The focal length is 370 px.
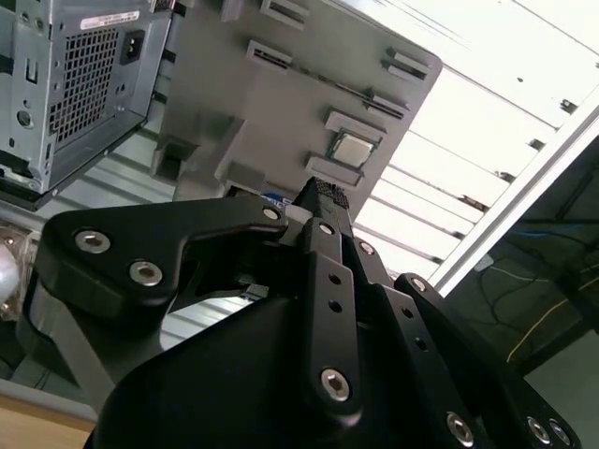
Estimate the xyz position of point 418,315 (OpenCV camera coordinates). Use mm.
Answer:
(32, 25, 99)

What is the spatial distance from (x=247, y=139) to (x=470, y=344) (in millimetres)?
296

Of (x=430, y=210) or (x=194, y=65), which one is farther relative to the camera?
(x=430, y=210)

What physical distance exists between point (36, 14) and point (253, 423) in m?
0.19

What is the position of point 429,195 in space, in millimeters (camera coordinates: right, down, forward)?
(139, -27, 393)

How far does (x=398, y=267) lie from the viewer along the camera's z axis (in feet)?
1.46

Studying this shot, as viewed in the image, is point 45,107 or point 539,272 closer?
point 45,107

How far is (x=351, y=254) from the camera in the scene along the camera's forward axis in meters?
0.13

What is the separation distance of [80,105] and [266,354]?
25.0cm

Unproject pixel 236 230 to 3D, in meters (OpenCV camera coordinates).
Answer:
(-0.017, 0.003, 0.102)

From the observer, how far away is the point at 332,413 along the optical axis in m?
0.06

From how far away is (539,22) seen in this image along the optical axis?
11.95 inches

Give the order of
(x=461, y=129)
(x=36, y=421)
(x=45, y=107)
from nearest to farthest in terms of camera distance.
(x=45, y=107)
(x=461, y=129)
(x=36, y=421)

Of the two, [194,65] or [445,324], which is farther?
[194,65]

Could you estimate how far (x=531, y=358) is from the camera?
5.800ft

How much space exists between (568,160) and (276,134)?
290mm

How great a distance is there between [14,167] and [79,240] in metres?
0.18

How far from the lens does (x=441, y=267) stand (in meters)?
0.44

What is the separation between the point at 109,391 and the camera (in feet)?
0.21

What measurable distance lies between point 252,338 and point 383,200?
0.34 m

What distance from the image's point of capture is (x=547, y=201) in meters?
1.27

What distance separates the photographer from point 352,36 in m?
0.31

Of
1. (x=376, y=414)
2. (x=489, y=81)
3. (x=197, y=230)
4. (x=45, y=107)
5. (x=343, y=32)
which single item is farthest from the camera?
(x=489, y=81)
